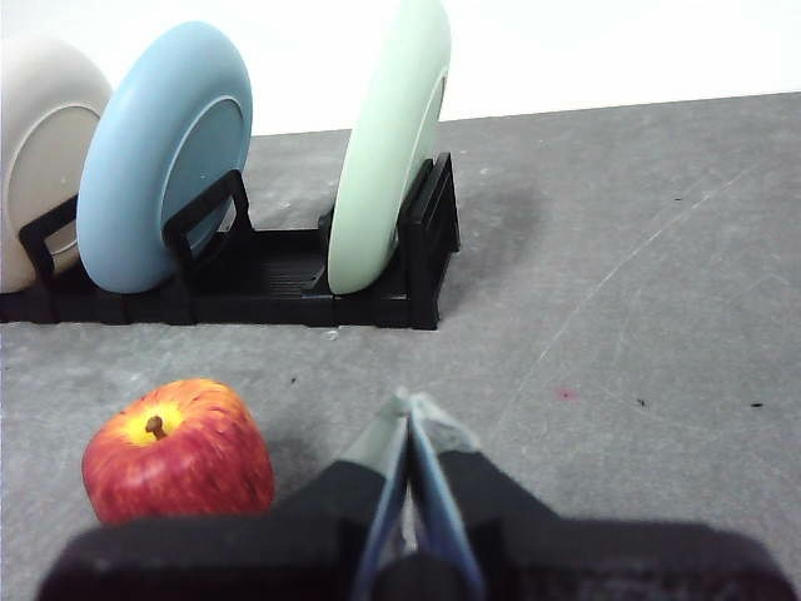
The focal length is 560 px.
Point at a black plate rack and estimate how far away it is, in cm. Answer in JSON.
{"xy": [252, 283], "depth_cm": 44.2}
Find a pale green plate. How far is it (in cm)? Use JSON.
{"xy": [391, 138], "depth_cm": 28.5}
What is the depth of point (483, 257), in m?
0.44
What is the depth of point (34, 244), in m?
0.41
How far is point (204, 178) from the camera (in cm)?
40.9
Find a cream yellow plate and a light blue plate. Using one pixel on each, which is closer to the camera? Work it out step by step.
Cream yellow plate: at (38, 157), depth ~ 39.7 cm
Light blue plate: at (162, 157), depth ~ 33.7 cm
Compare the depths: 33.7 < 39.7
Answer: light blue plate
